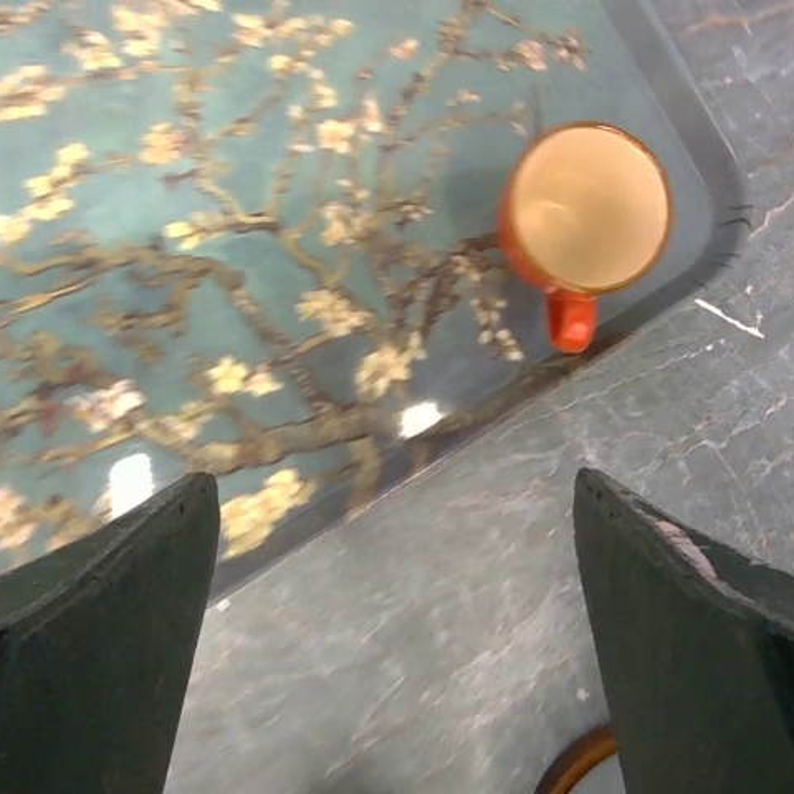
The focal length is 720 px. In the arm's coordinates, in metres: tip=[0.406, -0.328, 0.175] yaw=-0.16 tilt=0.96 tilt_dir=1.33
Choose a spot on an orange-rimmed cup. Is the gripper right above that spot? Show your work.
Orange-rimmed cup: pixel (588, 199)
Spot straight below the gripper: (356, 468)
Offset right in the picture ≈ 0.083 m
Offset up in the picture ≈ 0.100 m
Picture right, in the arm's axes = (cos(yaw), sin(yaw)) = (cos(-0.16), sin(-0.16)) = (0.987, -0.159)
Picture up, in the arm's axes = (-sin(yaw), cos(yaw)) = (0.159, 0.987)
Move = offset right × picture right + offset up × picture up = 0.083 × (0.987, -0.159) + 0.100 × (0.159, 0.987) = (0.098, 0.086) m
New position = tip + move = (0.406, -0.328) + (0.098, 0.086) = (0.504, -0.242) m
Distance to move = √(0.098² + 0.086²) = 0.130 m
Lined up (within 0.02 m)? 0.130 ≥ 0.02, so no
